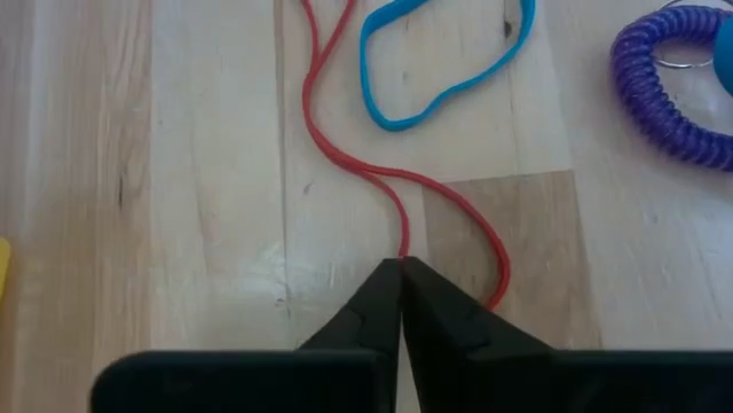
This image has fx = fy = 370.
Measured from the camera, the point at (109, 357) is 11cm away.
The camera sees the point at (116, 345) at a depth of 11cm.
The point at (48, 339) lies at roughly 11cm from the camera.
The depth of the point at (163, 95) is 12cm.
